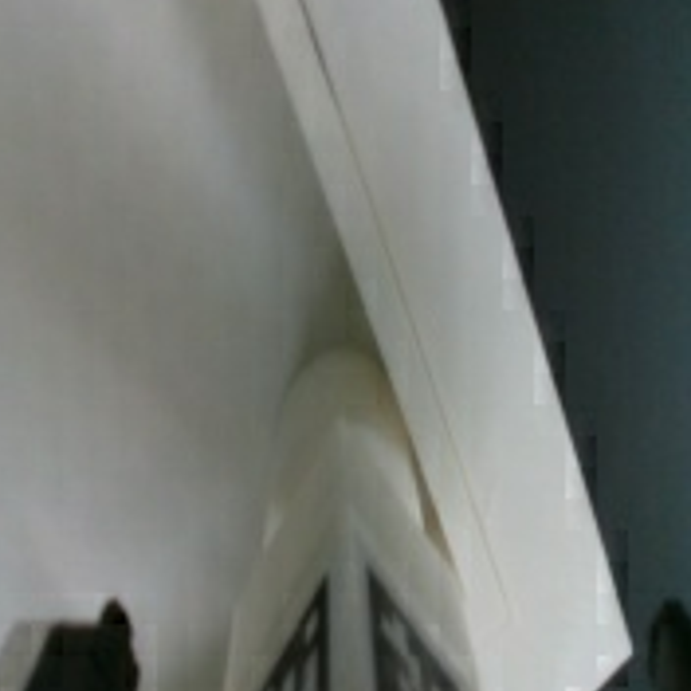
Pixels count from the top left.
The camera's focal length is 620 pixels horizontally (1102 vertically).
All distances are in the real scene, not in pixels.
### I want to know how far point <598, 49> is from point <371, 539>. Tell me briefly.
About 8 centimeters apart.

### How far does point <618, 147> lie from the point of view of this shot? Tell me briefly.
Close to 14 centimeters.

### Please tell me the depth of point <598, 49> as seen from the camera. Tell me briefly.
Roughly 14 centimeters.

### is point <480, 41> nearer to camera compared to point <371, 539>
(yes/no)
No.

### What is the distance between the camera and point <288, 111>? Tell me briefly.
About 14 centimeters.

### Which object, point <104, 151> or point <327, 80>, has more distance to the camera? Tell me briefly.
My answer is point <104, 151>.

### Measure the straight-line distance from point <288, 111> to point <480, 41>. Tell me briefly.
4 centimeters or so.

